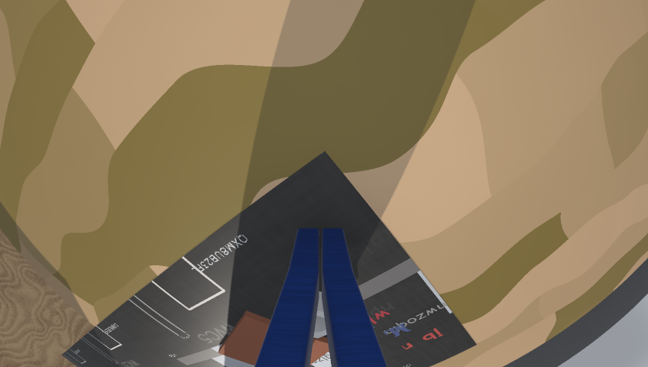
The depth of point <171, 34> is 8.5 centimetres.
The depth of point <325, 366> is 18.8 centimetres.
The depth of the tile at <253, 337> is 16.1 centimetres.
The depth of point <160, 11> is 8.0 centimetres.
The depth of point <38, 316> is 29.4 centimetres.
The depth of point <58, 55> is 8.2 centimetres.
